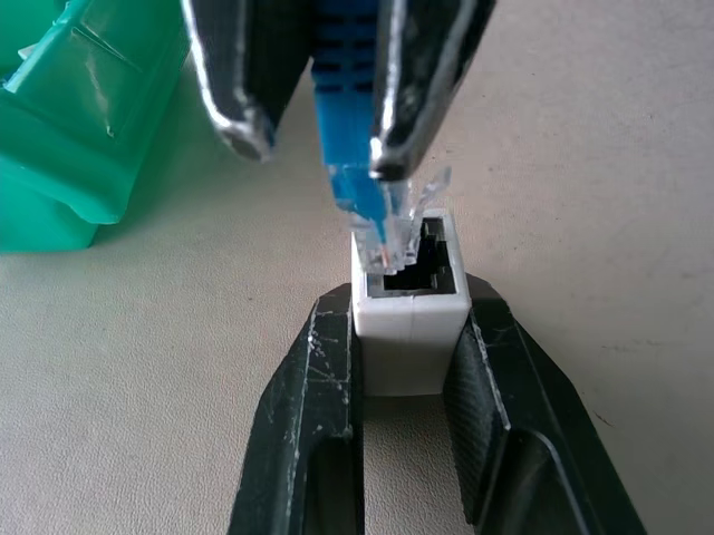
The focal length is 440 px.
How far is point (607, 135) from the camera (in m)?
0.127
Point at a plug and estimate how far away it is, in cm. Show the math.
Location: (409, 312)
Endpoints: (352, 313), (469, 296)
Apparent size = √((469 − 352)² + (313 − 296)²) = 118 px
True size ≈ 1.8 cm
Depth = focal length × true size / apparent size = 440 × 1.8 / 118 = 6.7 cm
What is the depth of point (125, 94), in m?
0.112
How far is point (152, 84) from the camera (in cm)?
12.4
